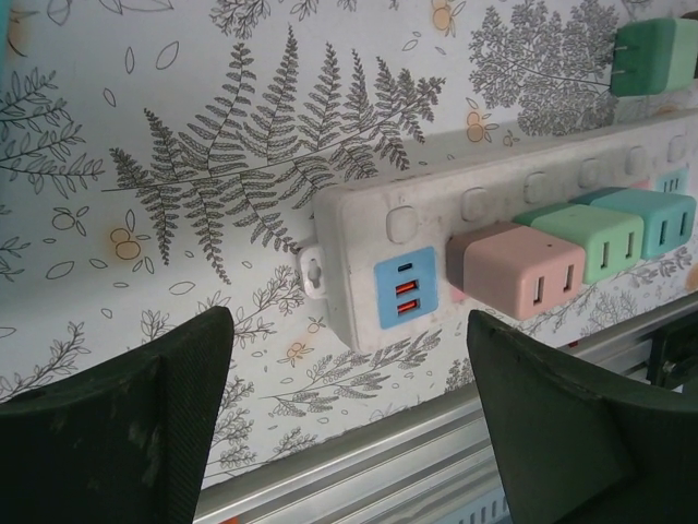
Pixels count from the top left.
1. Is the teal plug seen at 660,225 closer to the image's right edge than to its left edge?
yes
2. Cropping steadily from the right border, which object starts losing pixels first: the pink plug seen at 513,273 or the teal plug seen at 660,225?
the teal plug
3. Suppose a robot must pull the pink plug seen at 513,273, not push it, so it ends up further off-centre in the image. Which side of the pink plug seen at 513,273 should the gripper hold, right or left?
right
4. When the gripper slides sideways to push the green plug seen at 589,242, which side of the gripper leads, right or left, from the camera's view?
right
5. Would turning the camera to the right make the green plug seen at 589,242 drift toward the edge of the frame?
no
